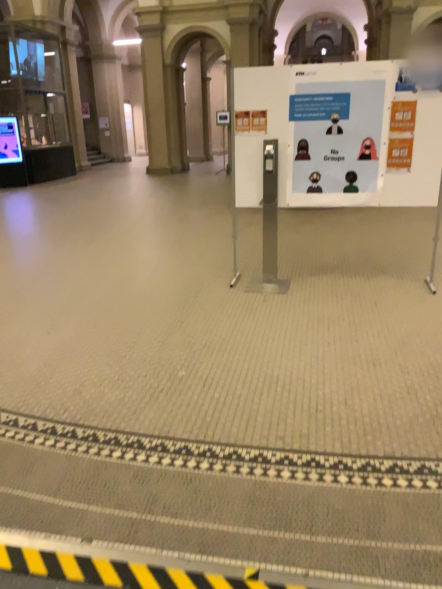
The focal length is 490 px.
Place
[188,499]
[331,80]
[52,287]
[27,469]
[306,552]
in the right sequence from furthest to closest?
[52,287] > [331,80] > [27,469] > [188,499] > [306,552]

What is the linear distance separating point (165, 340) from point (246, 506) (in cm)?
174

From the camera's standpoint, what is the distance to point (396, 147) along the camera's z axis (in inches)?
165

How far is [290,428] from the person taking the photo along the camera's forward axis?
2541 millimetres

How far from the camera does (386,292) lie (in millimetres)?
4508

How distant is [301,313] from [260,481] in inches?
81.4

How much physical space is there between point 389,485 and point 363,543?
0.38 m

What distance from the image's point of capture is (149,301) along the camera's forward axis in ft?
14.2

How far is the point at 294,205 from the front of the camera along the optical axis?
444 centimetres

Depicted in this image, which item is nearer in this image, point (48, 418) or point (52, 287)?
point (48, 418)

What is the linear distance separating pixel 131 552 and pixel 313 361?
1.79 m

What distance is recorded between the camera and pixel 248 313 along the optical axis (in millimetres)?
4082

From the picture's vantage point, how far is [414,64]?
4.05 meters

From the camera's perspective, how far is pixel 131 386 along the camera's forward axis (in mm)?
2992

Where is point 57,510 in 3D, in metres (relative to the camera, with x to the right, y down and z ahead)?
(-0.68, 0.93, 2.03)

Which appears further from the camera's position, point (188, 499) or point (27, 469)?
point (27, 469)

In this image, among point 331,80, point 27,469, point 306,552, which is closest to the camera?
point 306,552

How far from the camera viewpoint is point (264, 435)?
2.49 meters

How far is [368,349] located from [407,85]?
2.28 meters

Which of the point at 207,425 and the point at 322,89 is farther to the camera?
the point at 322,89

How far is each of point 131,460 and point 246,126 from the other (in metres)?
3.10

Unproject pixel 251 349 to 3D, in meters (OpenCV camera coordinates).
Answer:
(0.22, 0.43, 3.44)

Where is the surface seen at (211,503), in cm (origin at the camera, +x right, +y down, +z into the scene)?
(-3, 91, 206)
